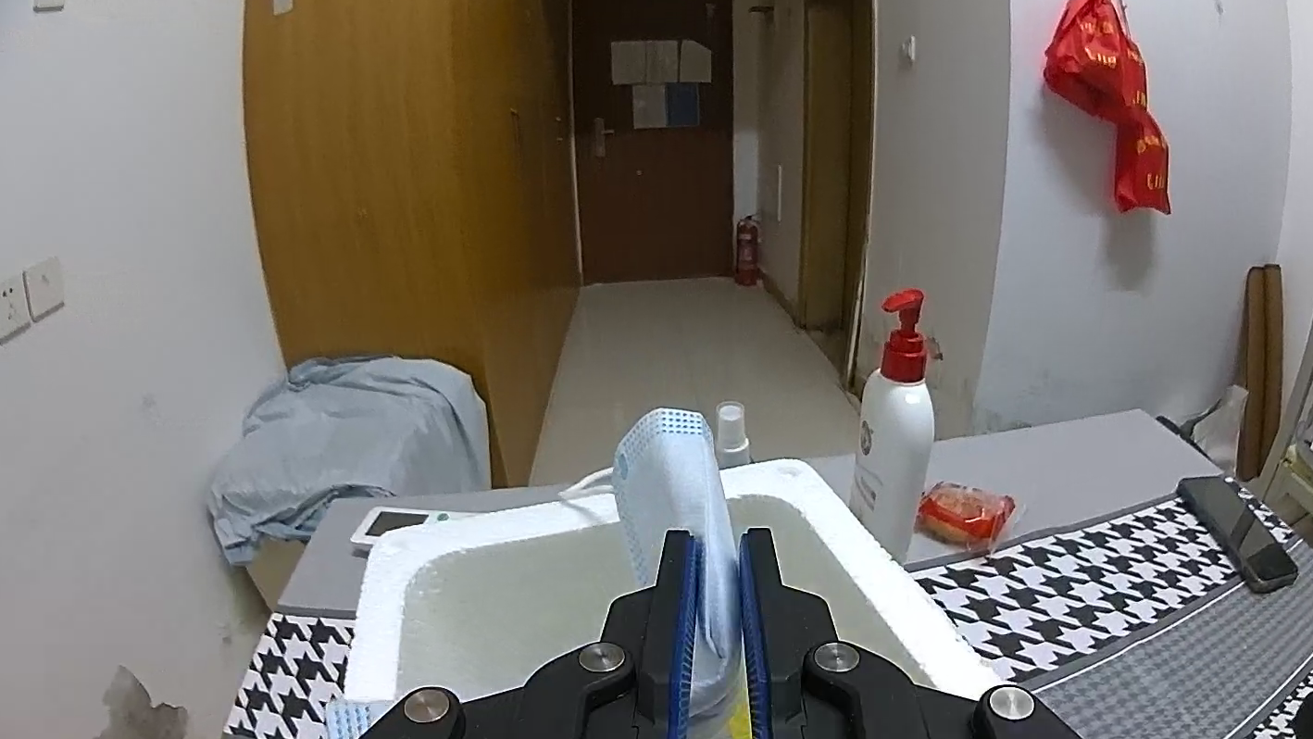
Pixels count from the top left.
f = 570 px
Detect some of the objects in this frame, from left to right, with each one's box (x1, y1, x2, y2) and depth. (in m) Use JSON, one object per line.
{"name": "white foam box", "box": [344, 461, 998, 701], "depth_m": 0.185}
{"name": "red fire extinguisher", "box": [735, 216, 759, 286], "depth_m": 3.664}
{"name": "white pump bottle", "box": [850, 289, 935, 561], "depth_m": 0.326}
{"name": "red plastic bag", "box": [1114, 110, 1171, 215], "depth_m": 1.115}

